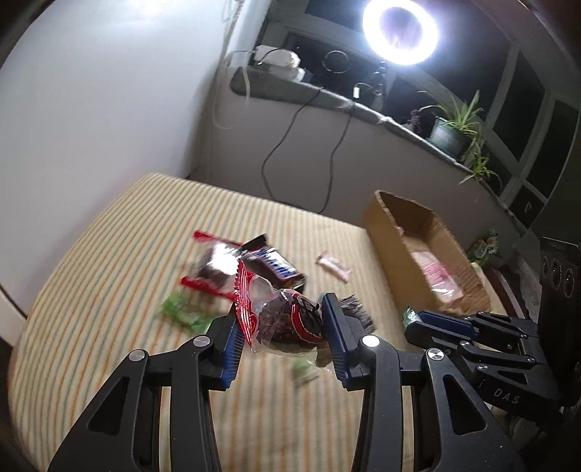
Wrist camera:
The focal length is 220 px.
Q1. Depth check: which is nearer the camera, the red-edged chocolate pack at column 283, row 320 or the spot at column 280, row 227?
A1. red-edged chocolate pack at column 283, row 320

